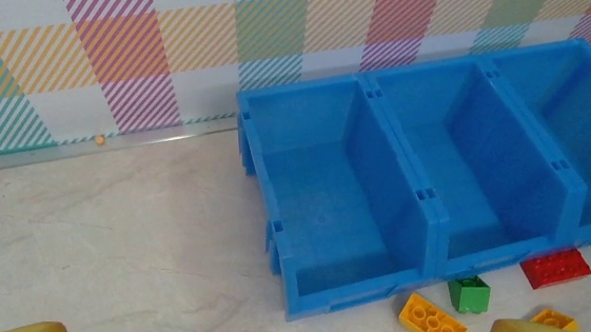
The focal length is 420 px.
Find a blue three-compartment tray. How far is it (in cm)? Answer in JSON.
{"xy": [408, 177], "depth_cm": 40.7}
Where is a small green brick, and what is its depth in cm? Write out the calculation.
Pixel: (471, 293)
Opposite edges: (467, 279), (473, 312)
Size in the image = √((473 - 467)² + (312 - 279)²) = 34 px
Physical size ≈ 3.5 cm
Distance from the camera = focal length · physical size / size in the image = 420 · 3.5 / 34 = 43.2 cm
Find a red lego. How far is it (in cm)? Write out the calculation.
Pixel: (562, 267)
Opposite edges: (526, 275), (584, 261)
Size in the image = √((584 - 526)² + (275 - 261)²) = 60 px
Physical size ≈ 6.7 cm
Distance from the camera = focal length · physical size / size in the image = 420 · 6.7 / 60 = 46.9 cm
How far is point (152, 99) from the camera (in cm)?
55.1
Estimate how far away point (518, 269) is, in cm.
47.9
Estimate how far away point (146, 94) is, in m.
0.542
